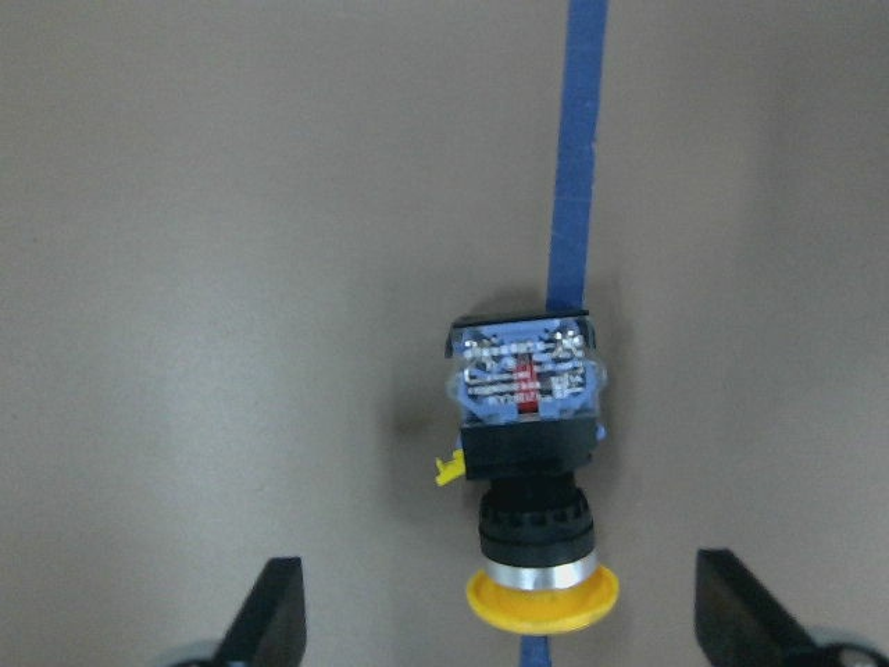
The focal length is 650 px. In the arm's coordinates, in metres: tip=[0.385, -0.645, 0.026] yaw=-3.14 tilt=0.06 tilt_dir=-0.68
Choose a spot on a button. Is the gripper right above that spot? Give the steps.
Button: pixel (529, 459)
Going straight down, the gripper lands at: (495, 567)
Offset right in the image ≈ 0.009 m
Offset up in the image ≈ 0.028 m
Image right, in the arm's axes = (cos(yaw), sin(yaw)) = (cos(-3.14), sin(-3.14)) = (-1.000, -0.002)
Image up, in the arm's axes = (-sin(yaw), cos(yaw)) = (0.002, -1.000)
Move = offset right × image right + offset up × image up = 0.009 × (-1.000, -0.002) + 0.028 × (0.002, -1.000) = (-0.009, -0.028) m
Goal = tip + move = (0.385, -0.645) + (-0.009, -0.028) = (0.376, -0.673) m
Length of the move = √((-0.009)² + (-0.028)²) = 0.029 m
Lined up (within 0.02 m)? 0.029 ≥ 0.02, so no
